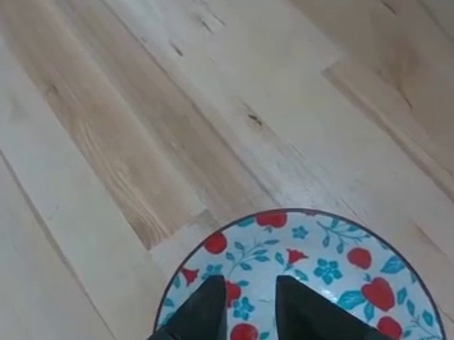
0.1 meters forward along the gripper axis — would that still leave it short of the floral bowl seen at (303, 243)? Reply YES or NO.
NO

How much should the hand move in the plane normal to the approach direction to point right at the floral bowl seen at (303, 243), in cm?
3.4 centimeters to the right, then 2.5 centimeters down

